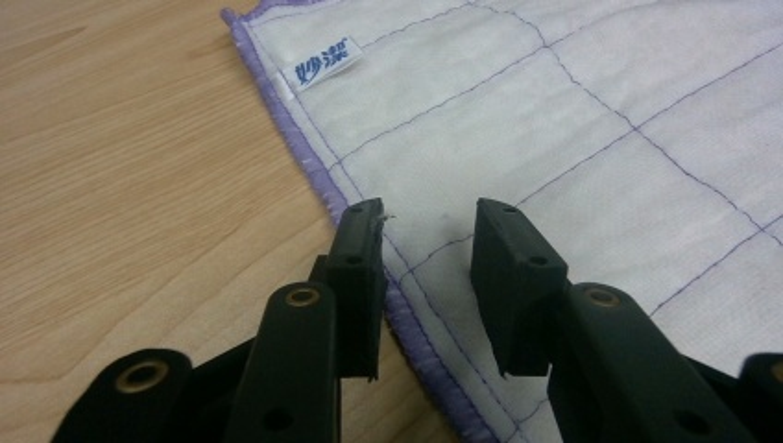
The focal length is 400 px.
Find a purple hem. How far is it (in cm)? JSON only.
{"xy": [455, 403], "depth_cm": 9.6}
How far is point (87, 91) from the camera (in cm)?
16.5
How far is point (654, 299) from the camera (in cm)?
10.4
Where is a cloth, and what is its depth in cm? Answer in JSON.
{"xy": [588, 111], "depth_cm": 13.7}
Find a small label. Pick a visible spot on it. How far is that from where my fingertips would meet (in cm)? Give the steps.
Where the fingertips would meet: at (425, 248), depth ≈ 11.4 cm
Small label: at (314, 69), depth ≈ 16.0 cm
Ahead = object depth - fingertip depth = 16.0 - 11.4 = 4.6 cm
Right of the fingertips ≈ -4.0 cm
Down from the fingertips ≈ -6.9 cm
Total distance = √(ahead² + right² + down²) = √(4.6² + (-4.0)² + (-6.9)²) = 9.2 cm
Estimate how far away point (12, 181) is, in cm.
14.3
